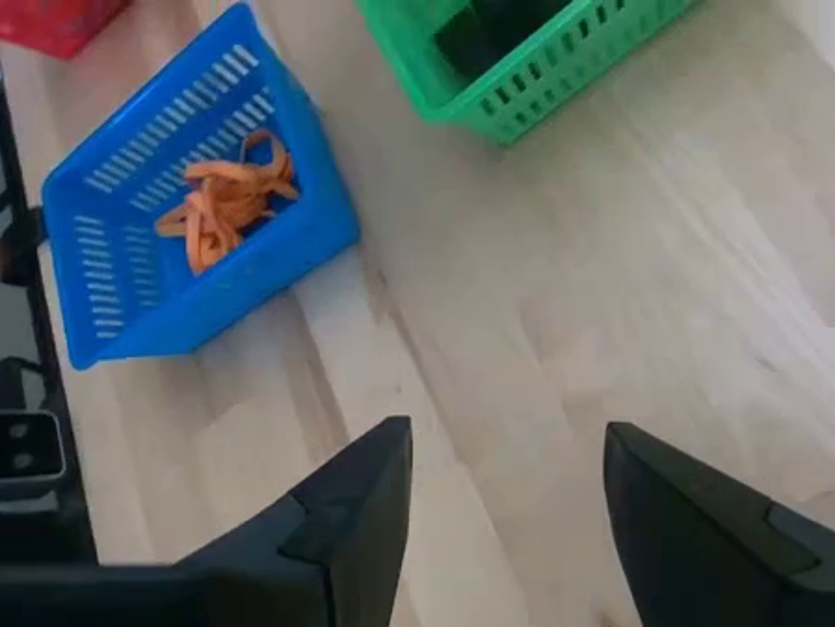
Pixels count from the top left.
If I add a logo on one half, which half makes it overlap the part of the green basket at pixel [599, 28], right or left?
right
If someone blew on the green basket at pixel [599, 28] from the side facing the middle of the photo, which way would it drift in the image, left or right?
right
